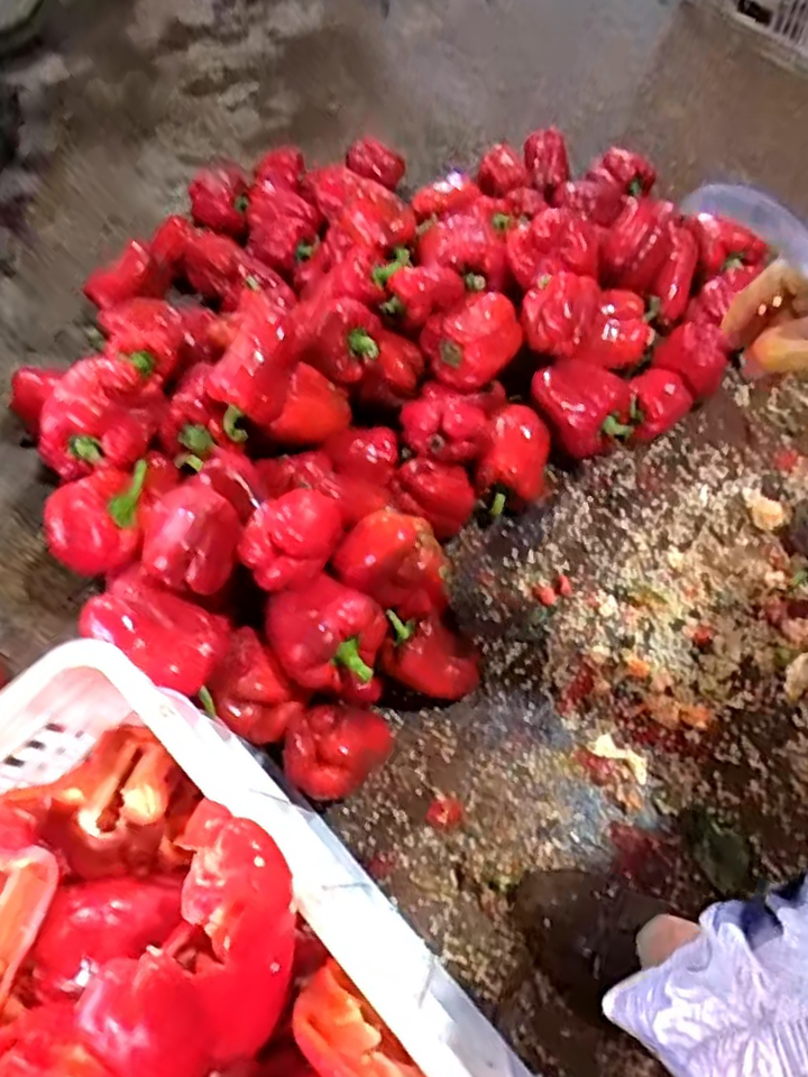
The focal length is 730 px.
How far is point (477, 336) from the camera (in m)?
0.808
